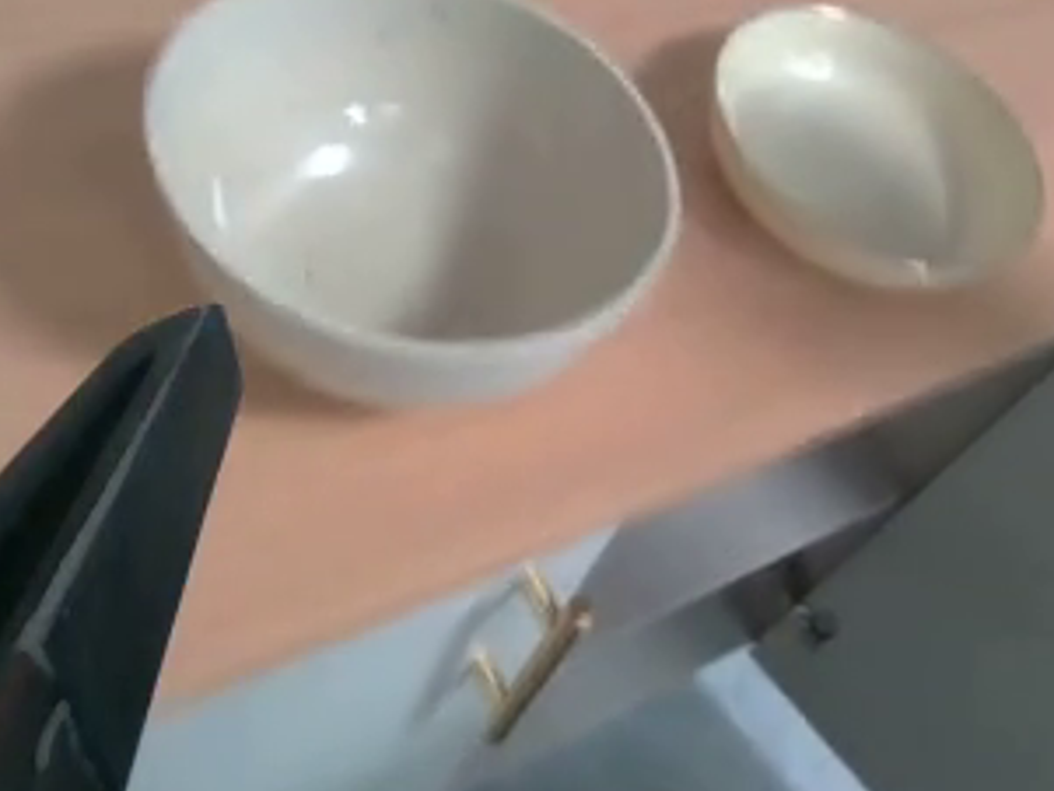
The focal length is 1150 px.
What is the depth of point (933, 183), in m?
0.49
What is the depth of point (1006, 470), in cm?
80.7
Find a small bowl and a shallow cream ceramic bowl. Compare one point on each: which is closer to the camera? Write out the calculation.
Small bowl: at (873, 148), depth ≈ 48.9 cm
Shallow cream ceramic bowl: at (414, 166), depth ≈ 38.7 cm
Depths: 38.7 < 48.9
Closer: shallow cream ceramic bowl
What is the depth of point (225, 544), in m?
0.30
